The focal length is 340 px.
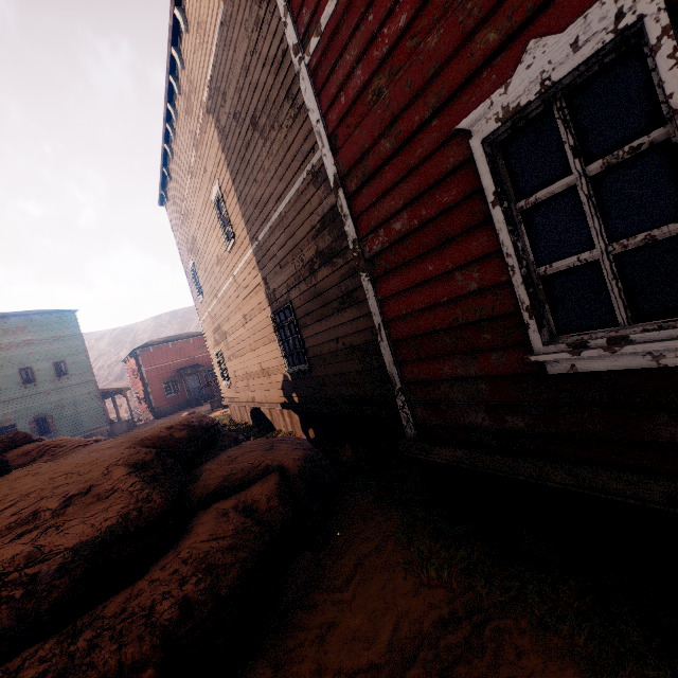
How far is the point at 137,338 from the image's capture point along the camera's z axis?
79.9 meters

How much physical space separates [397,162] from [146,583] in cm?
395

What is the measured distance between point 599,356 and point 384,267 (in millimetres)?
1853

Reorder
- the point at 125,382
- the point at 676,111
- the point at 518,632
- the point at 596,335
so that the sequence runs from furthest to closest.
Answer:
the point at 125,382 > the point at 518,632 > the point at 596,335 > the point at 676,111

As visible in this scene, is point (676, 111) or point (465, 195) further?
point (465, 195)

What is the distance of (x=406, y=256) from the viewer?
2945 mm

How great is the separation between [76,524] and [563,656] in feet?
12.5

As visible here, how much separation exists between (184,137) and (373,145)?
34.6 feet

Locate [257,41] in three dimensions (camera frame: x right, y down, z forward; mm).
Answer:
(-1390, -5098, 5816)

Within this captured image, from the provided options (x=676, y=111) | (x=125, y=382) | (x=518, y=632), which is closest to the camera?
(x=676, y=111)

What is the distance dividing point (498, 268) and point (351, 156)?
5.99 ft

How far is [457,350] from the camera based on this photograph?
2.74 metres

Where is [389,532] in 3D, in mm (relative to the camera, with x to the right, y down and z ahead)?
(567, 2178, 3818)

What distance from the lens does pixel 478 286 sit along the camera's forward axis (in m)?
2.44

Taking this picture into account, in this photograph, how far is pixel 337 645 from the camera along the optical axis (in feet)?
8.48

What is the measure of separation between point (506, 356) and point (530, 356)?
0.25 meters

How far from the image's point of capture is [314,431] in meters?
8.34

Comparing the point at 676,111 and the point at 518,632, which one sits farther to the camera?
the point at 518,632

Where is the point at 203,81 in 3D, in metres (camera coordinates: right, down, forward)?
(-3.30, -6.30, 8.27)

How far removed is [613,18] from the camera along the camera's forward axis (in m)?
1.52

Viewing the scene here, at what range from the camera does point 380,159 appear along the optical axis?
114 inches

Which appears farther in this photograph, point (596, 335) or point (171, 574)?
point (171, 574)

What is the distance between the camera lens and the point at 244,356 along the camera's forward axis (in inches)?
453
